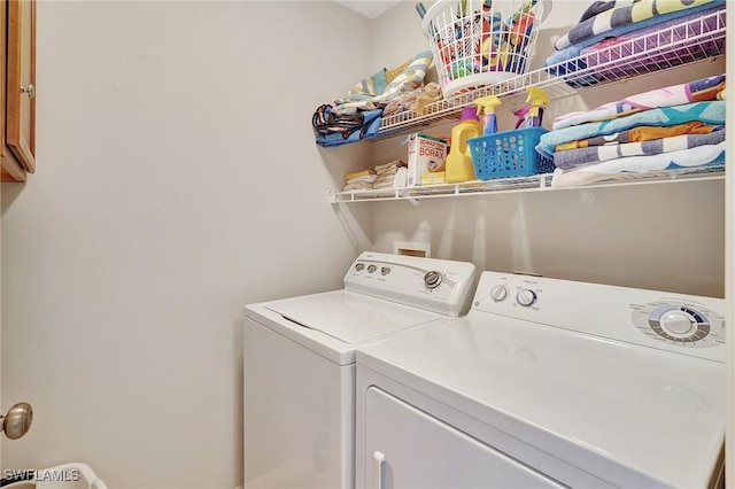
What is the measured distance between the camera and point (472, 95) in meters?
1.29

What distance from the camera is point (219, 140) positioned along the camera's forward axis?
4.97 ft

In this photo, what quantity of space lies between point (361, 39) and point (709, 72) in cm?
155

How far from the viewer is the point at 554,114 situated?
4.33ft

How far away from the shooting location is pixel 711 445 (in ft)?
1.81

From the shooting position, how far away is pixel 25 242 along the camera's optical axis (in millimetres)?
1144

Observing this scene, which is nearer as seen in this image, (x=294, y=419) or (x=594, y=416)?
(x=594, y=416)

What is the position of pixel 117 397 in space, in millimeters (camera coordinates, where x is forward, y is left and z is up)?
(1328, 920, -565)

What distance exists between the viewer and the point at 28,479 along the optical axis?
1.13 meters

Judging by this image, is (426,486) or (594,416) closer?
(594,416)

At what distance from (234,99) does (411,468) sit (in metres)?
1.51

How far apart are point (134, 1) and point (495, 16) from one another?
127cm

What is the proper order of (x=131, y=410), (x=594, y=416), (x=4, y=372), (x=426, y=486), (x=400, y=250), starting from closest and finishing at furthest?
(x=594, y=416), (x=426, y=486), (x=4, y=372), (x=131, y=410), (x=400, y=250)

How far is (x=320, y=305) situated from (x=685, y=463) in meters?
1.16

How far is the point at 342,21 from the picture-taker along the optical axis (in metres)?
1.91

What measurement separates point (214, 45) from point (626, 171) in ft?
5.07

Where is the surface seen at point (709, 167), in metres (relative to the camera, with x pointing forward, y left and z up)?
(0.83, -0.78, 0.18)

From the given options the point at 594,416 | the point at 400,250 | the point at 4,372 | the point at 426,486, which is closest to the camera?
the point at 594,416

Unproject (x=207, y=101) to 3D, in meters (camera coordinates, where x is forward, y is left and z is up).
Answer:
(1.48, 0.66, 0.59)

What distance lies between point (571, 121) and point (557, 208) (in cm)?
45

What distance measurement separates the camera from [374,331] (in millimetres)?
1143

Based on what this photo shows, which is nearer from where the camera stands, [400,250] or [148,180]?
[148,180]

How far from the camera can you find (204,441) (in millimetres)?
1519
